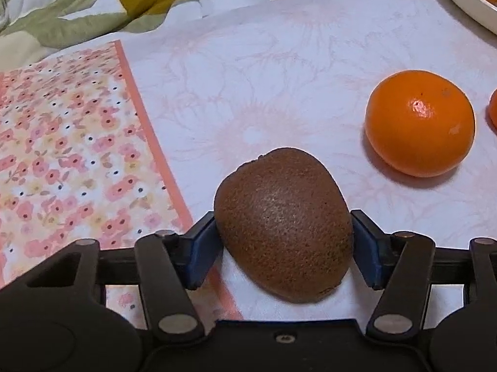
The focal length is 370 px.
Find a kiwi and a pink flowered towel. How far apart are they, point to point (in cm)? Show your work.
Kiwi: at (281, 209), depth: about 12.8 cm
Pink flowered towel: at (42, 156), depth: about 18.1 cm
Difference in the image plane: about 14.3 cm
Depth difference = 18.1 - 12.8 = 5.3 cm
Distance = sqrt(difference in the image plane^2 + depth difference^2) = sqrt(14.3^2 + 5.3^2) = 15.3 cm
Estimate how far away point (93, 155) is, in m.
0.18
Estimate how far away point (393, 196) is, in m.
0.18
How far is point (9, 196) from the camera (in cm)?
16.4
